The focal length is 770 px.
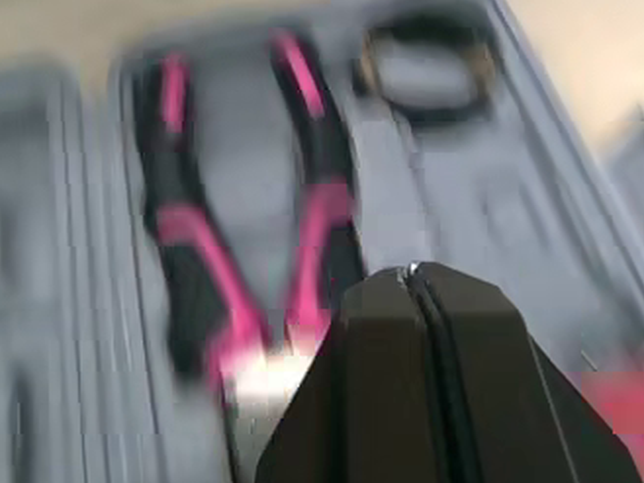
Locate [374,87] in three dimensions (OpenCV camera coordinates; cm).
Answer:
(1.6, -4.6, 22.8)

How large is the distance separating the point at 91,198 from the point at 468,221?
99 millimetres

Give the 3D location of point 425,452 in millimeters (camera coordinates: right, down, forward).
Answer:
(8, 17, 61)

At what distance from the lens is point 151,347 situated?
0.182 metres

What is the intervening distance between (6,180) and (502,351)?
17.9cm

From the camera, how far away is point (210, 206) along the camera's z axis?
210 millimetres

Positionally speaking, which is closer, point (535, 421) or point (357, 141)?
point (535, 421)

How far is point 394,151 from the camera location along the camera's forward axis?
215 millimetres

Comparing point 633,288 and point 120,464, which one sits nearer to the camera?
point 120,464

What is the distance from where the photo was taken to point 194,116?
0.740 ft

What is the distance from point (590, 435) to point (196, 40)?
0.659 ft

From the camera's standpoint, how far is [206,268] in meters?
0.193

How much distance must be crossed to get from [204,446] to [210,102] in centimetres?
10.5

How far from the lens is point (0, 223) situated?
206mm

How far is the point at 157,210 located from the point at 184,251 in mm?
15

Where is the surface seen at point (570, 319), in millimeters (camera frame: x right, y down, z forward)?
(59, 19, 184)

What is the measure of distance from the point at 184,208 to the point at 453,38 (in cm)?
9.8

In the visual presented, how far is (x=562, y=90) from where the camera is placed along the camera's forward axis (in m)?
0.237

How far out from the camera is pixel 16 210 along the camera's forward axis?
20.8cm

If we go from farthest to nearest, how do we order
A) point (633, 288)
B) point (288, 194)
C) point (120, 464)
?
1. point (288, 194)
2. point (633, 288)
3. point (120, 464)

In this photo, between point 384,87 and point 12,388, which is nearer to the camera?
point 12,388

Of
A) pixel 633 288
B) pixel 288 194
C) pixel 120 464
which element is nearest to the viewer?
pixel 120 464

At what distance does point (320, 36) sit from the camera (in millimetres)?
241
